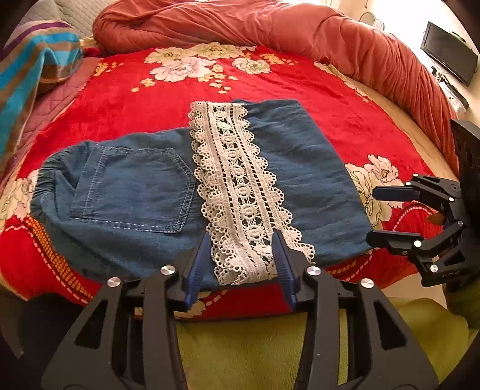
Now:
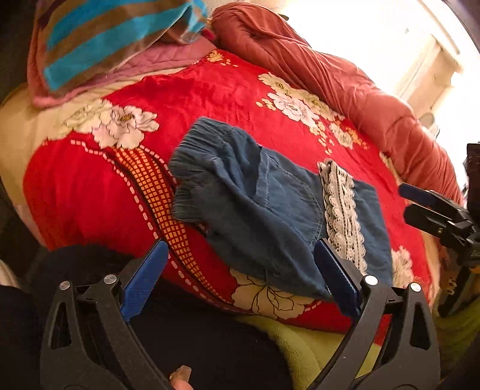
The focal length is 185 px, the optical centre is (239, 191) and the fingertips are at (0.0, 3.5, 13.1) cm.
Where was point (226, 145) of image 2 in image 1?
[56, 173]
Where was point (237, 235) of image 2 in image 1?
[75, 257]
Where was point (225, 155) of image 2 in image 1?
[55, 184]
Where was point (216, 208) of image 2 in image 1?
[55, 237]
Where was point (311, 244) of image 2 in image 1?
[177, 222]
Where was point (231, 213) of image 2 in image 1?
[61, 238]
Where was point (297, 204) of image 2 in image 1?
[155, 181]
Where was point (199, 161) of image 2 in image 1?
[38, 205]
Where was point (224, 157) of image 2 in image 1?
[55, 187]
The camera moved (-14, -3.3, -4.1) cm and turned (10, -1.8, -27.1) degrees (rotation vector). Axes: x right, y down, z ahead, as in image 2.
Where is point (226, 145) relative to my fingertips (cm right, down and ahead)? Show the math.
Same point in image 1: (56, 173)
Lens distortion: too large to triangulate
Depth by eye ≈ 16.7 cm
Right of the camera ≈ -1.1 cm
Down from the camera ≈ -4.3 cm
From the fingertips = (right, down, depth) − fingertips = (-1.1, -4.3, 16.7) − (0.0, 3.5, 13.1) = (-1.1, -7.8, 3.6) cm
If I closed now, would that point be between the fingertips? no
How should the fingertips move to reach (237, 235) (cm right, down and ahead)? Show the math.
Same point in image 1: (75, 257)
Lens distortion: too large to triangulate
Depth by eye ≈ 13.7 cm
Right of the camera = (x − centre x) × depth / focal length = (237 − 239) × 13.7 / 185 = -0.1 cm
Down from the camera = (y − centre y) × depth / focal length = (235 − 191) × 13.7 / 185 = 3.3 cm
From the fingertips = (right, down, depth) − fingertips = (-0.1, 3.3, 13.7) − (0.0, 3.5, 13.1) = (-0.1, -0.2, 0.6) cm
If I closed now, would that point be between the fingertips? maybe
